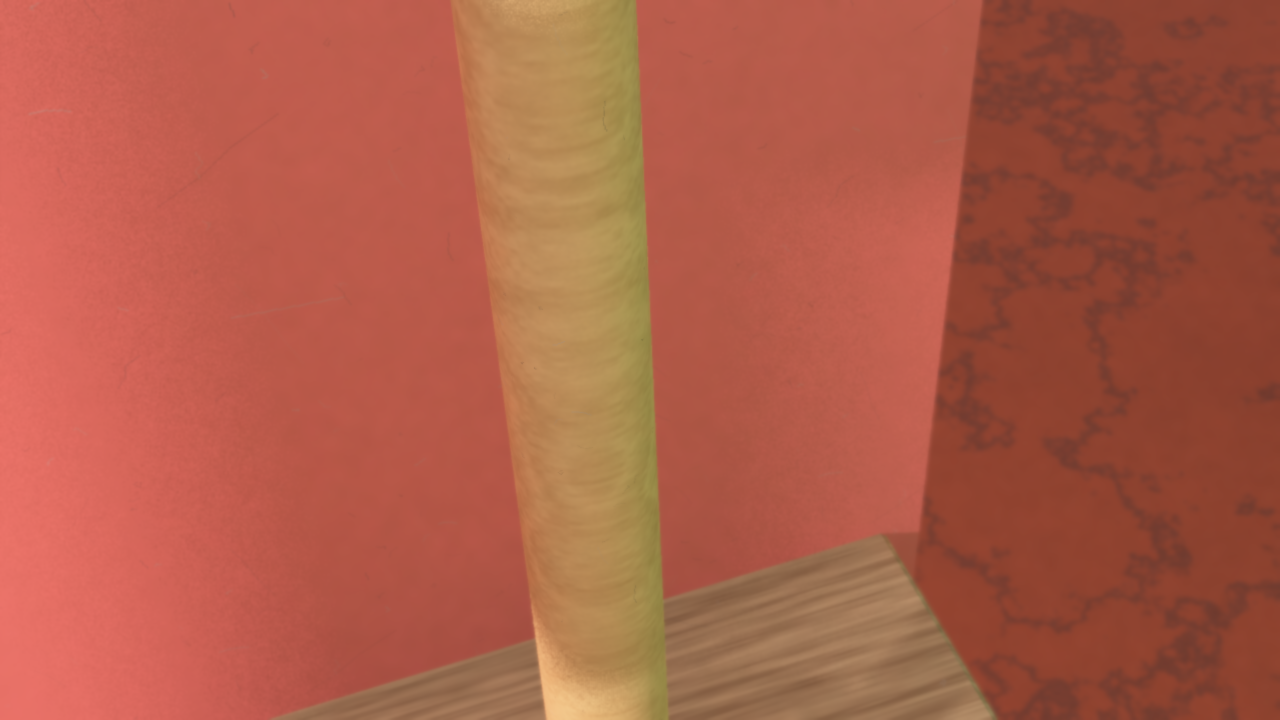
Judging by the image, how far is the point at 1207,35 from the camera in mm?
2137

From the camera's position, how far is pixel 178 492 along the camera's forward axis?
0.356 meters

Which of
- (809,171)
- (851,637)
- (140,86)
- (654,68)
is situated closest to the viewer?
(140,86)

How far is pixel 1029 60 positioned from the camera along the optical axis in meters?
2.111

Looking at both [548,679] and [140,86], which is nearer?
[548,679]

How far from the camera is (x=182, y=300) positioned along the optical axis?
32.4 centimetres

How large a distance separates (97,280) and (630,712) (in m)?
0.135

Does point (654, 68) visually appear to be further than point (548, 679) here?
Yes

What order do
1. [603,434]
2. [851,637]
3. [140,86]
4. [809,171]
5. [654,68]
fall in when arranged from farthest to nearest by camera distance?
[851,637] > [809,171] > [654,68] > [140,86] > [603,434]

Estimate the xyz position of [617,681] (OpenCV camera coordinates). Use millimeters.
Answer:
(-3, 49, 250)

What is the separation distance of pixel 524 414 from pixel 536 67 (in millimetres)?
55

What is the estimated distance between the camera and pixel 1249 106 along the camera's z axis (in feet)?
6.634

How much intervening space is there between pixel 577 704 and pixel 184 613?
15.8 cm

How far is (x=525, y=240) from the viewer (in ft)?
0.628

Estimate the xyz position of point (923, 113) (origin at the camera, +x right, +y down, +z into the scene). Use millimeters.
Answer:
(61, -53, 357)

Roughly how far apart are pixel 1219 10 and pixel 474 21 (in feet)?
7.190

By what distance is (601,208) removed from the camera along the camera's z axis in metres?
0.189

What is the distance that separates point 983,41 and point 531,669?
1.852m

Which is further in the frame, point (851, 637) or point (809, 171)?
point (851, 637)

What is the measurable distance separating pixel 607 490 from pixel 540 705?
0.208 meters

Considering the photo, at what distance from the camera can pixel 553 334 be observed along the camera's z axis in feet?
0.659

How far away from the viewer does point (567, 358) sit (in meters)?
0.204

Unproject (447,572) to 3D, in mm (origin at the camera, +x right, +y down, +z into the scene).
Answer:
(-47, 52, 403)
